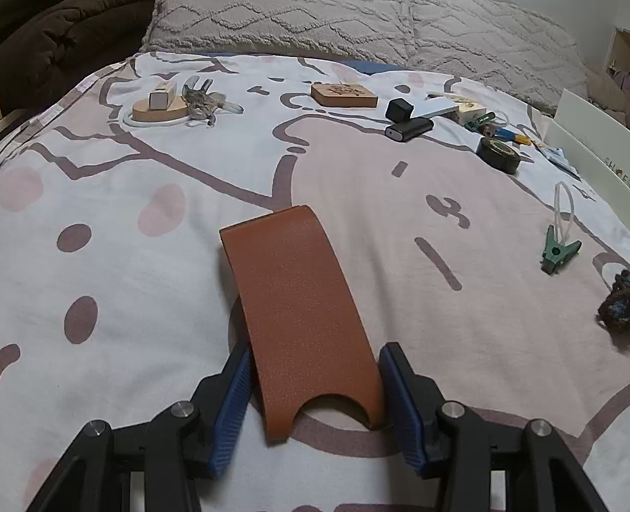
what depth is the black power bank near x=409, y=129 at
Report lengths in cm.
29.2 cm
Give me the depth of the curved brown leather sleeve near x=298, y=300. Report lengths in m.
0.118 m
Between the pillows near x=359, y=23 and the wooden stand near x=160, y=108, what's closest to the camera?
The wooden stand
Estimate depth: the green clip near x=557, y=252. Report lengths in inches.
6.6 in
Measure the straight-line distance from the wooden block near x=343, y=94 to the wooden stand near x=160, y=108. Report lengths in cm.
21.6 cm
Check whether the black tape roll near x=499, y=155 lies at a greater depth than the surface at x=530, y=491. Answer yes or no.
Yes
